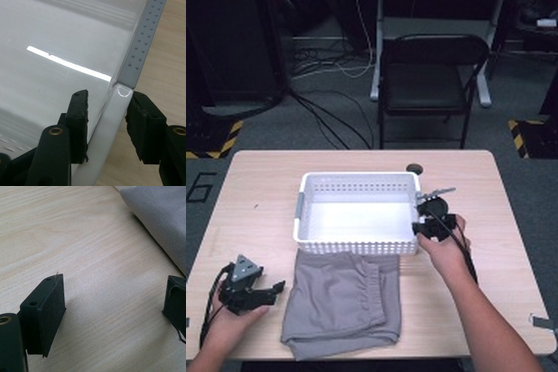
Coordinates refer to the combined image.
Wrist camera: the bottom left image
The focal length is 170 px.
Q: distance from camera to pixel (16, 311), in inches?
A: The depth is 4.2 in.
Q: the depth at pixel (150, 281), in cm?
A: The depth is 11.3 cm.
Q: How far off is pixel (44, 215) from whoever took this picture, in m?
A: Roughly 0.151 m from the viewpoint.
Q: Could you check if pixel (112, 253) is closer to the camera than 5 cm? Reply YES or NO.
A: NO
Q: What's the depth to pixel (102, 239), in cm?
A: Roughly 13.5 cm.
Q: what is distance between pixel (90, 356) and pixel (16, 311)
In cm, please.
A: approx 5.3 cm
